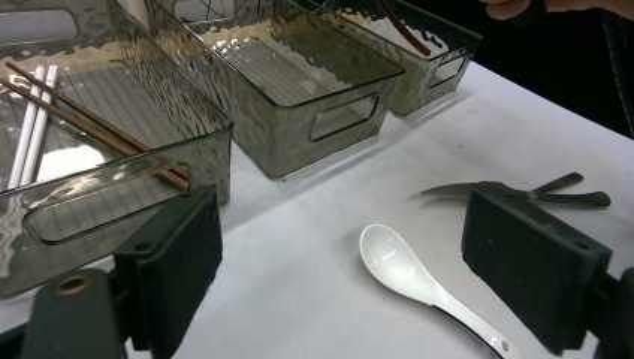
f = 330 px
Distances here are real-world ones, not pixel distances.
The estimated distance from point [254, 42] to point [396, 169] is 29 centimetres.
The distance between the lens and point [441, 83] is 41 centimetres.
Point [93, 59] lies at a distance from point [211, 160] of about 25 centimetres.
